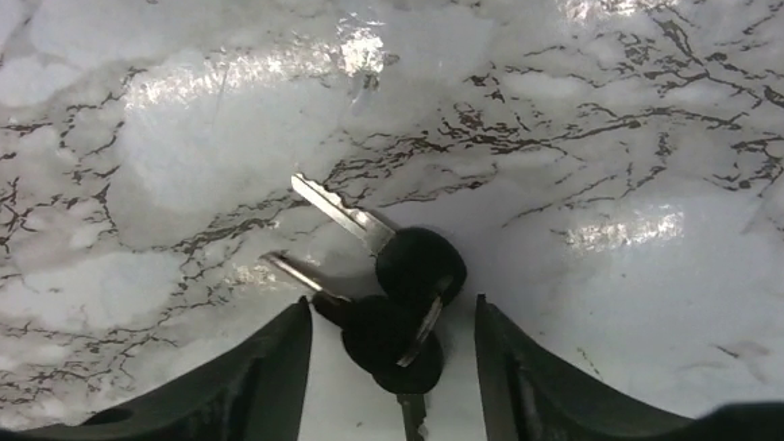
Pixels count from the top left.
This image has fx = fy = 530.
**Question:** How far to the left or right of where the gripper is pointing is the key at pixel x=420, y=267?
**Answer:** right by 0.8cm

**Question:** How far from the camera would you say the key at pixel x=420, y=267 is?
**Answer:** around 14.5cm

